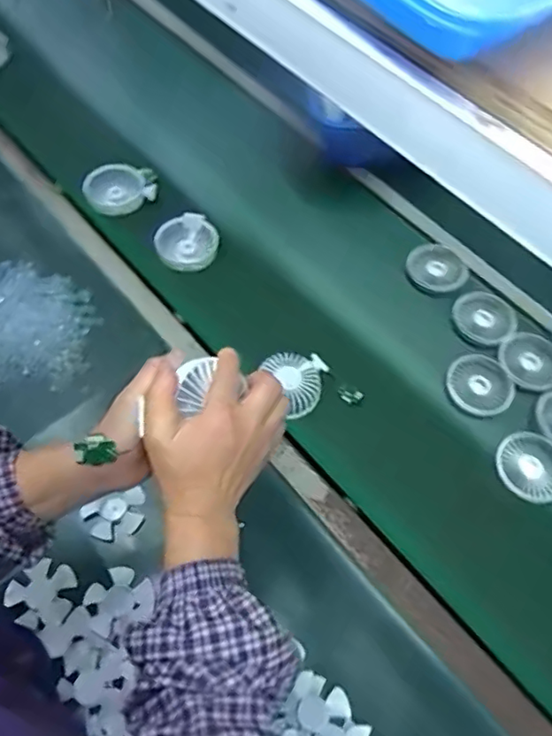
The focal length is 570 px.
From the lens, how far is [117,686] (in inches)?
22.60

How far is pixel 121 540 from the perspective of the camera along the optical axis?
2.171 feet

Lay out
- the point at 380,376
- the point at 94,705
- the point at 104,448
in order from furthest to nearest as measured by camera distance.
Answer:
the point at 380,376 → the point at 94,705 → the point at 104,448

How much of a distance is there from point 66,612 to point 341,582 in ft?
0.982

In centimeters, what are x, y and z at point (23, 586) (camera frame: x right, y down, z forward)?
(-27.4, 23.8, 61.8)

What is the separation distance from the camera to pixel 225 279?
0.873 metres

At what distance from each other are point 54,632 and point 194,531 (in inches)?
11.91

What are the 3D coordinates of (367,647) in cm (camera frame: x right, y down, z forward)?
(9.9, 30.2, 61.5)

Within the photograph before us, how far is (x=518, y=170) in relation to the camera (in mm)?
258

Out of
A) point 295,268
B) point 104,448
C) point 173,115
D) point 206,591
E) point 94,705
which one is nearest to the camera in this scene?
point 206,591

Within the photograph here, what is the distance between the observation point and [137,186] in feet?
3.039

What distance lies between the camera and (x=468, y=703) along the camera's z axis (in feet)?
1.930

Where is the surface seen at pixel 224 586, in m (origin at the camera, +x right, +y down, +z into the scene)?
(-0.035, 0.147, 0.384)

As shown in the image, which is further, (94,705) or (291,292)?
(291,292)

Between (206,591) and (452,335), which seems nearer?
(206,591)

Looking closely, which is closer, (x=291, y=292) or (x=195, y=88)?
(x=291, y=292)

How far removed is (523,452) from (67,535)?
0.576 metres

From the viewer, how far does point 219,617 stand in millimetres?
360

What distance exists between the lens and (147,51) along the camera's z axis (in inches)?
46.77

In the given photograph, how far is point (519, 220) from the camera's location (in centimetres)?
27.4

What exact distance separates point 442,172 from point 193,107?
0.987 m

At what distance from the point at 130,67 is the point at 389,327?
0.797m

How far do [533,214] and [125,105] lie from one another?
1.080 m
